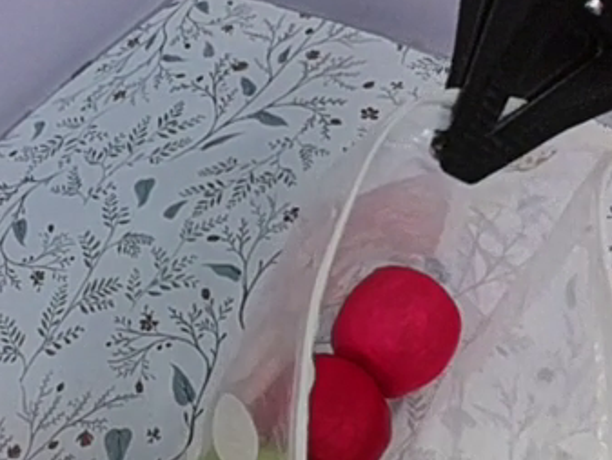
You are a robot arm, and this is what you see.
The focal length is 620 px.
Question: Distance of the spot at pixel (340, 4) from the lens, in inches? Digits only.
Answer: 27.1

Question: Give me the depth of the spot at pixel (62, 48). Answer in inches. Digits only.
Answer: 24.9

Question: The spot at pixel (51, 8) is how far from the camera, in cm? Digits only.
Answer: 59.6

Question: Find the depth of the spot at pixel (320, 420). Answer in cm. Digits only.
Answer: 31.2

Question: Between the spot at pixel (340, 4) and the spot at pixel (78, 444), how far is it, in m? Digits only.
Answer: 0.544

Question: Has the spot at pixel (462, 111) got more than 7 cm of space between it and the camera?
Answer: Yep.

